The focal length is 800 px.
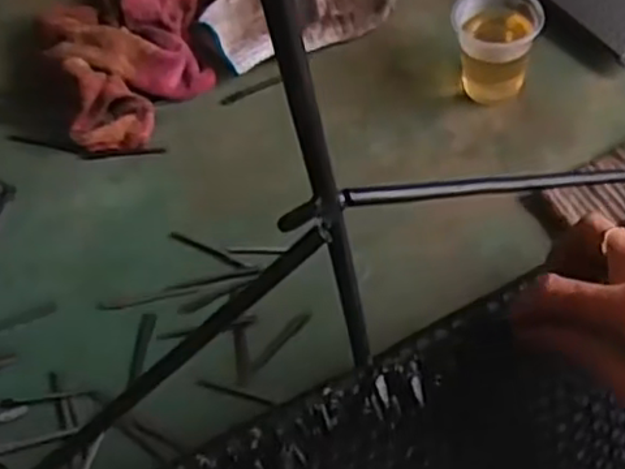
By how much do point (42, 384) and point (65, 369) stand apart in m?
0.017

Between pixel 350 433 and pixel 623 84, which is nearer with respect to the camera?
pixel 350 433

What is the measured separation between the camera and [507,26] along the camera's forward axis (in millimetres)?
608

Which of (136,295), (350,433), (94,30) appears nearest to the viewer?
(350,433)

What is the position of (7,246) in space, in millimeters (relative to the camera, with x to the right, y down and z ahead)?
(-221, 9, 609)

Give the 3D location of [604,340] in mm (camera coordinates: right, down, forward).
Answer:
(141, 51, 377)

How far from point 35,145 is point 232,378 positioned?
0.882ft

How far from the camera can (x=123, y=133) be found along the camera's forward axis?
658 millimetres

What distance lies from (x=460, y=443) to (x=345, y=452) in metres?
0.061

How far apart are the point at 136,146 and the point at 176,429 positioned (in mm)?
243

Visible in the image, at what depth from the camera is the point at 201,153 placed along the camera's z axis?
2.105ft

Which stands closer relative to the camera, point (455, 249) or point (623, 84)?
point (455, 249)

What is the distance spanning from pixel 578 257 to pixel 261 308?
0.765 ft

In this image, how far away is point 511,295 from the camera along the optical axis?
1.544 ft

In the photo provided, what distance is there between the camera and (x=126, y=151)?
2.144 feet

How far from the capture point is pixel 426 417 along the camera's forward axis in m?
0.431

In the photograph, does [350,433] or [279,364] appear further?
[279,364]

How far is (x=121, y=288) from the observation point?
1.919ft

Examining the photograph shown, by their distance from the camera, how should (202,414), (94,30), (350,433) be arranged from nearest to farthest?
1. (350,433)
2. (202,414)
3. (94,30)

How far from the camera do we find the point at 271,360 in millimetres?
542

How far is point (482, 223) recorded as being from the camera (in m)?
0.579

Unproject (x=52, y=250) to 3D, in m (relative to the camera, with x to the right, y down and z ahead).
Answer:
(-0.187, 0.012, 0.601)

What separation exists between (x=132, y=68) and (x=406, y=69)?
0.741ft
